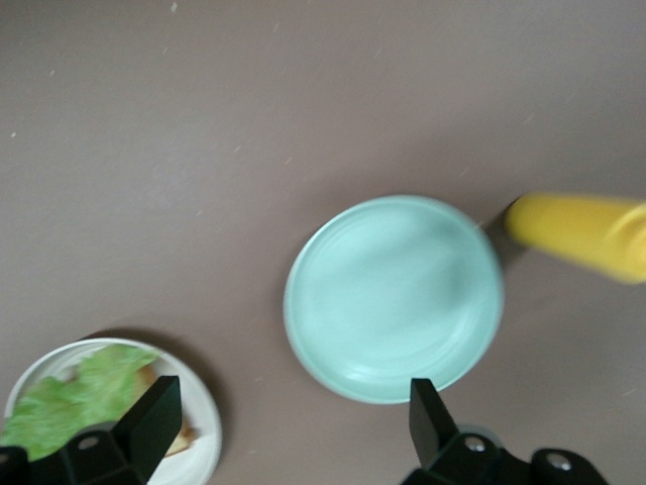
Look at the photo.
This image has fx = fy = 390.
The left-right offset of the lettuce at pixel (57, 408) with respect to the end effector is 23.1 cm to the left.
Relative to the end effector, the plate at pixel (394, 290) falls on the right.
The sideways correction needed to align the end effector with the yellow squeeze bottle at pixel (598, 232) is 18.8 cm to the right.
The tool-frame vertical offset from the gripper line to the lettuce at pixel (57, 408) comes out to 11.1 cm down.
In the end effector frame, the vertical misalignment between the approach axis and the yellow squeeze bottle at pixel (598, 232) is 5.7 cm up.
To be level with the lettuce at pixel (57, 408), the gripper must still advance 17.8 cm.
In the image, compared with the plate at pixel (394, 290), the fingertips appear lower.
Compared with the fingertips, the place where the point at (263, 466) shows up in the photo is lower.
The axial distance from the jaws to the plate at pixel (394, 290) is 21.3 cm.
